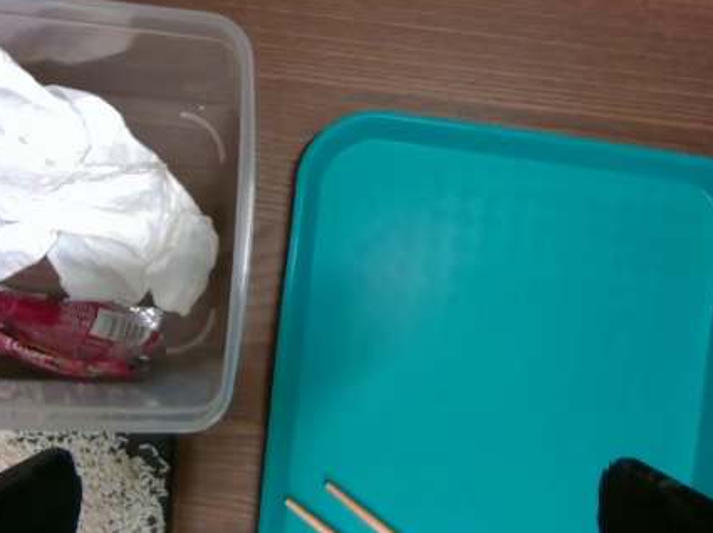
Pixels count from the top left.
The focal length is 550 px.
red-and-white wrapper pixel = (41, 326)
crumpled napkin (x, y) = (57, 185)
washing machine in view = False
